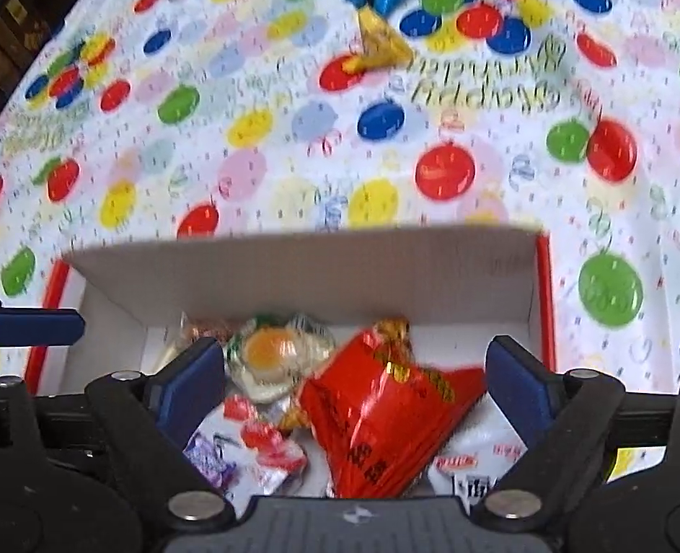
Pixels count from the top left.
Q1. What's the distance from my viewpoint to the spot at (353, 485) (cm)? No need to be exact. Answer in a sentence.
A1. The spot at (353, 485) has a depth from the camera of 24 centimeters.

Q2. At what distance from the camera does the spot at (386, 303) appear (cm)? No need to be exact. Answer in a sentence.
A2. In this image, the depth of the spot at (386, 303) is roughly 31 centimeters.

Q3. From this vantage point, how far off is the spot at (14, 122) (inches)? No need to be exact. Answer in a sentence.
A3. The z-distance from the camera to the spot at (14, 122) is 23 inches.

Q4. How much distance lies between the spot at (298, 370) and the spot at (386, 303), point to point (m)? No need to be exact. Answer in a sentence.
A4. Measured in 3D, the distance from the spot at (298, 370) to the spot at (386, 303) is 0.06 meters.

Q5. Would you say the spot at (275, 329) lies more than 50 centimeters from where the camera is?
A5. no

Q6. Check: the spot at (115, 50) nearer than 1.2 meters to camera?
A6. yes

